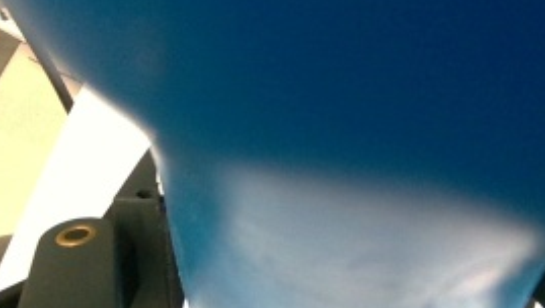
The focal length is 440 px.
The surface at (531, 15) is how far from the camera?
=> Approximately 4 centimetres
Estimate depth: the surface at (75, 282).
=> Approximately 6 centimetres
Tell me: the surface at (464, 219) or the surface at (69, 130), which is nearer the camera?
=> The surface at (464, 219)
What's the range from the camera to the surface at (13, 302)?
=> Approximately 7 centimetres
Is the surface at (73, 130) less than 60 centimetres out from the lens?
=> Yes
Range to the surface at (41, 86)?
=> Approximately 131 centimetres
